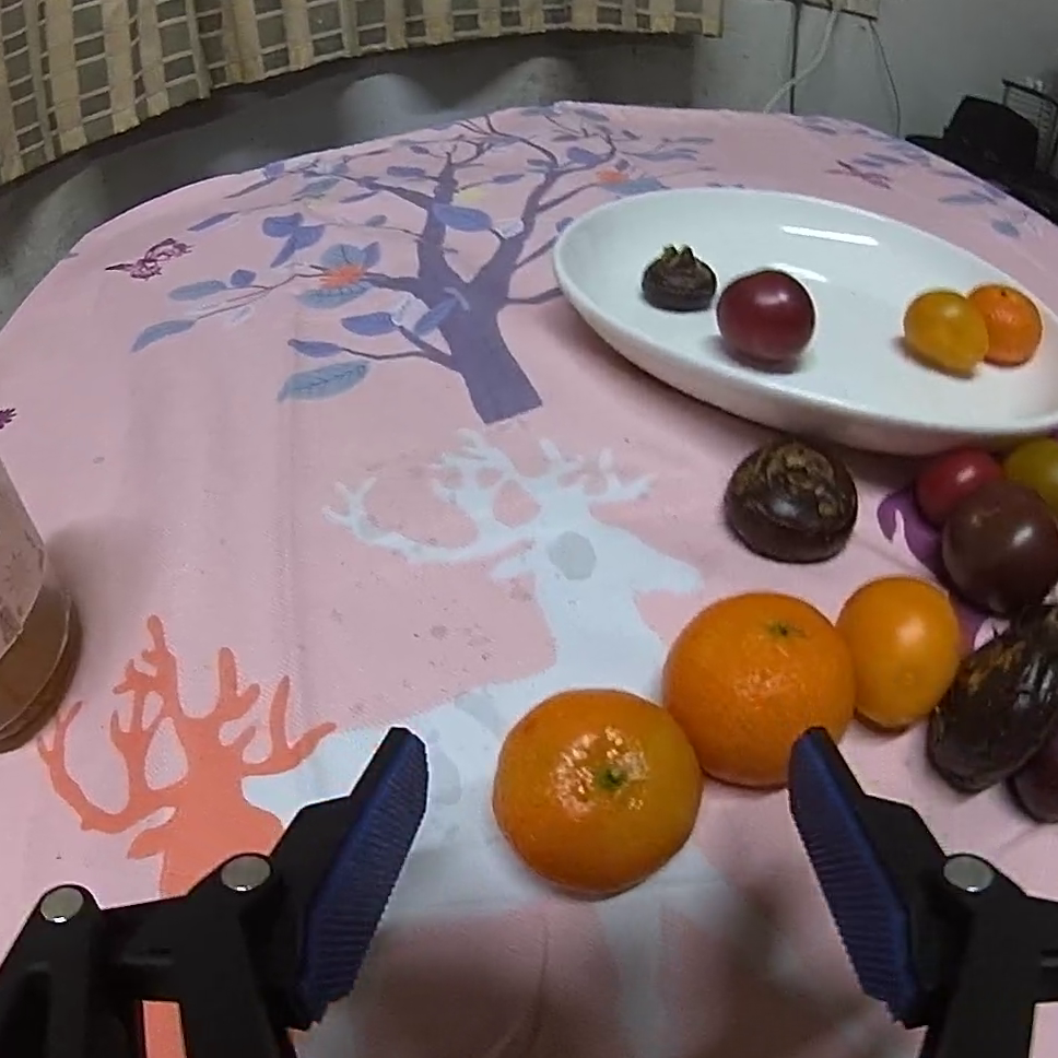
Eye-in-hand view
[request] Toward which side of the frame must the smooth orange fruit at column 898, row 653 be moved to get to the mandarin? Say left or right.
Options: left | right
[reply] left
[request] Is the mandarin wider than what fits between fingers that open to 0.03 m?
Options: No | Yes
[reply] Yes
